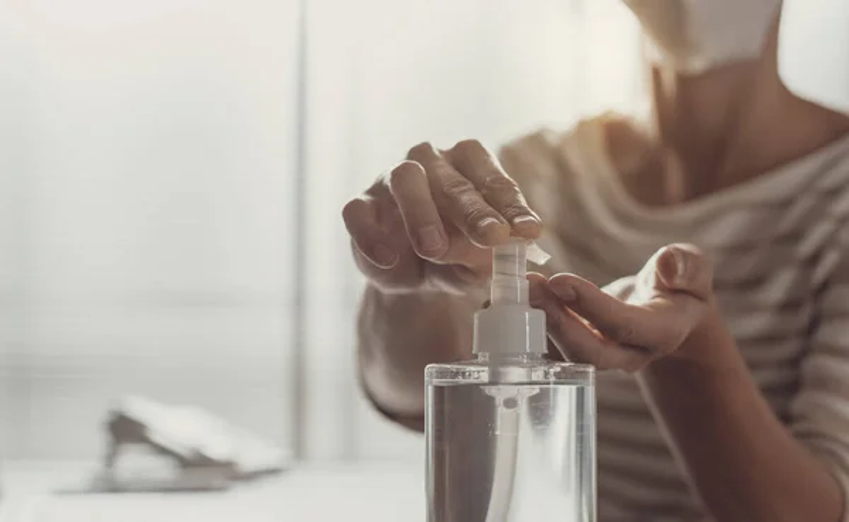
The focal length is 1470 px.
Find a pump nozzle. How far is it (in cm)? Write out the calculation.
Pixel: (510, 307)
Edge pixels: (508, 354), (514, 239)
Apparent size = √((514 − 508)² + (354 − 239)²) = 115 px
Physical size ≈ 5.3 cm
Depth = focal length × physical size / apparent size = 1470 × 5.3 / 115 = 67.7 cm
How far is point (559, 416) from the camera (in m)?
0.678
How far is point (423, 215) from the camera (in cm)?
68.9
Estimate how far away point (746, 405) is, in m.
0.818
